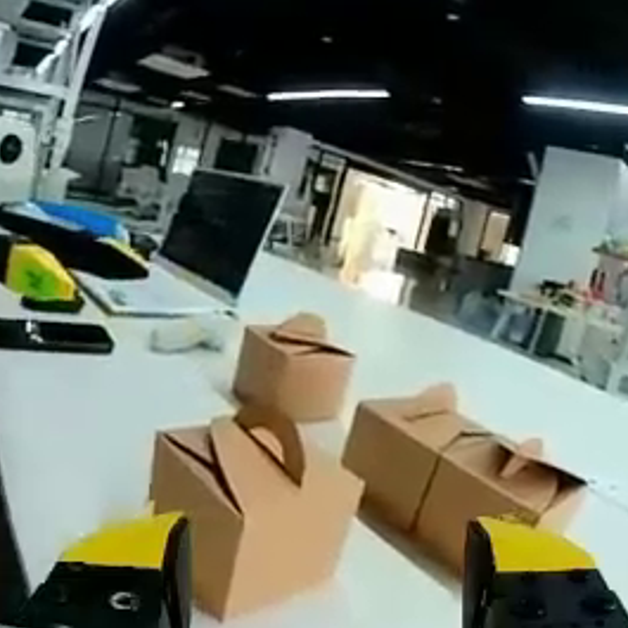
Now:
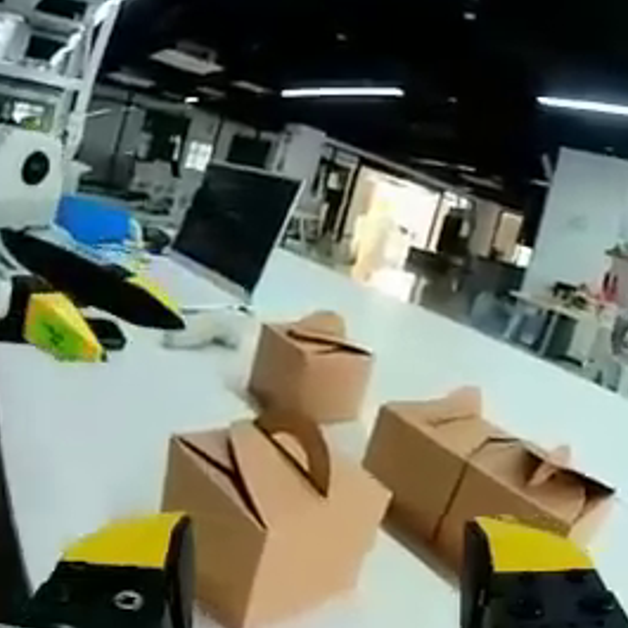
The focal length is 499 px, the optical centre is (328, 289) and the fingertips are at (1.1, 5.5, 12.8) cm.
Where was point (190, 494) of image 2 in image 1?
[175, 487]
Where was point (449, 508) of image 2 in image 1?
[424, 500]
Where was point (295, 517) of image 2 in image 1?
[270, 506]
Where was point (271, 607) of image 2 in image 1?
[251, 595]
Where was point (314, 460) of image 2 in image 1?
[288, 453]
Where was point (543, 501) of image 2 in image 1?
[515, 492]
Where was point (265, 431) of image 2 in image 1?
[243, 426]
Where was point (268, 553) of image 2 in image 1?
[245, 540]
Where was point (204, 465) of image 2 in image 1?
[187, 459]
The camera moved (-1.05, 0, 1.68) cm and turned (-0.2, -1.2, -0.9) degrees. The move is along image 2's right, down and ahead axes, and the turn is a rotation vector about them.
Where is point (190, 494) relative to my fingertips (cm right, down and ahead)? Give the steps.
Same point in image 1: (175, 487)
Lens distortion: too large to triangulate
Depth ≈ 25.5 cm
Right of the camera ≈ -7.7 cm
Down from the camera ≈ 11.4 cm
Offset = (right, down, depth) − fingertips = (-7.7, 11.4, 25.5) − (1.1, 5.5, 12.8) = (-8.8, 5.9, 12.7) cm
Would the fingertips close on that exact spot? no
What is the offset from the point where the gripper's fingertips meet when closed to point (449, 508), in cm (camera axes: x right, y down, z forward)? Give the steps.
Same point in image 1: (424, 500)
Lens distortion: too large to triangulate
Depth ≈ 34.4 cm
Right of the camera ≈ 9.1 cm
Down from the camera ≈ 16.5 cm
Offset = (right, down, depth) − fingertips = (9.1, 16.5, 34.4) − (1.1, 5.5, 12.8) = (8.0, 11.0, 21.6) cm
Would the fingertips close on that exact spot? no
